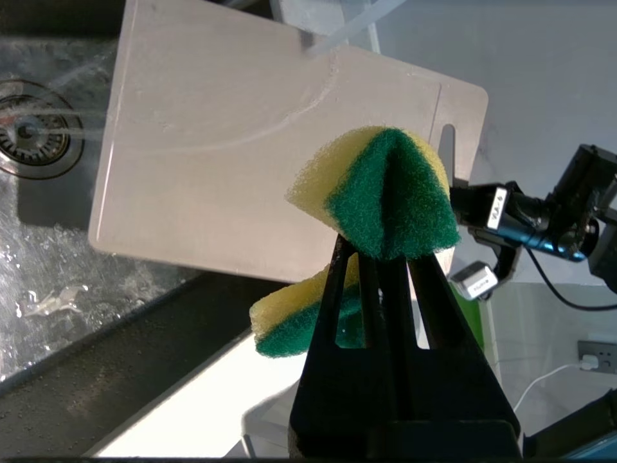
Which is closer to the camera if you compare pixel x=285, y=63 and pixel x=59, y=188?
Pixel x=285, y=63
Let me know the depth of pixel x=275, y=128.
Approximately 42.2 cm
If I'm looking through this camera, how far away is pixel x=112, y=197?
Approximately 41.0 cm
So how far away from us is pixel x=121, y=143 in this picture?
Approximately 40.5 cm
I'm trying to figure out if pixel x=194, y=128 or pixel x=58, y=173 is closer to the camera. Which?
Pixel x=194, y=128
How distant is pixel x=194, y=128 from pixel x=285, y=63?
Approximately 10.8 cm
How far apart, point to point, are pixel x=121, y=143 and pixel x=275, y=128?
Approximately 14.4 cm
